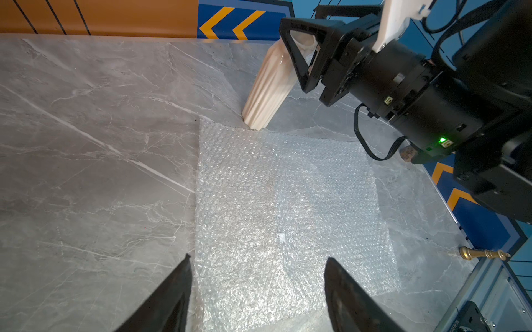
Fingertips to the bubble wrap near <287, 208>: how far in metres?
0.255

